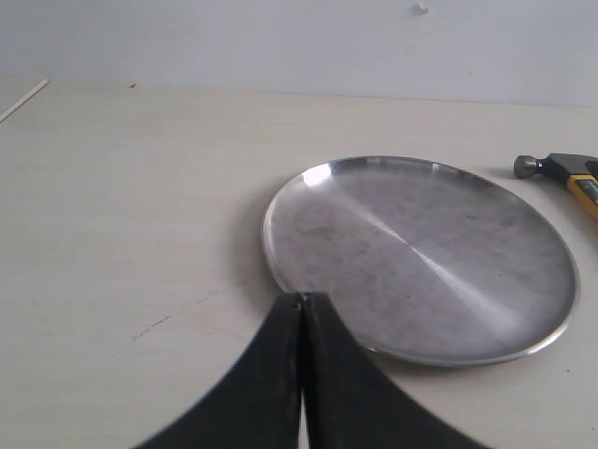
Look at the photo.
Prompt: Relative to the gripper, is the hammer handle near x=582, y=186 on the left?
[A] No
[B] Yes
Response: A

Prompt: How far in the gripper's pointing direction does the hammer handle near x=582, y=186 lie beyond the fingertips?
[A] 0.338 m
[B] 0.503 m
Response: A

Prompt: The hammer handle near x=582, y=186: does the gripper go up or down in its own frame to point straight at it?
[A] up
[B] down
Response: B

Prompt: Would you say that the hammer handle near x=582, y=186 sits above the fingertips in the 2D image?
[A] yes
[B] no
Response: A

